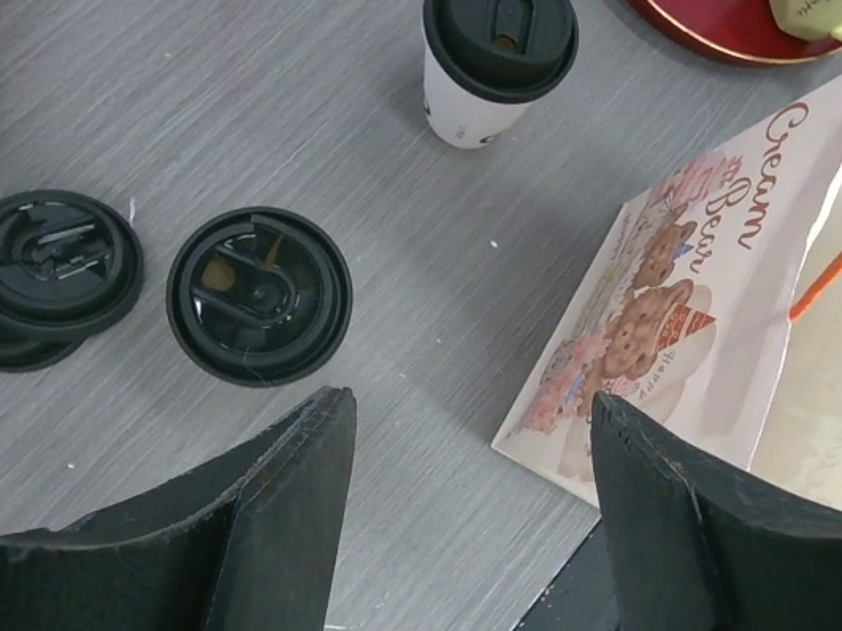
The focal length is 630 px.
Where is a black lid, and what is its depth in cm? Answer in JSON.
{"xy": [259, 290], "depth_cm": 29.7}
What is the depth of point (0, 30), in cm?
39.2
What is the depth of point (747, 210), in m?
0.276
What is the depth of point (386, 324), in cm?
42.8
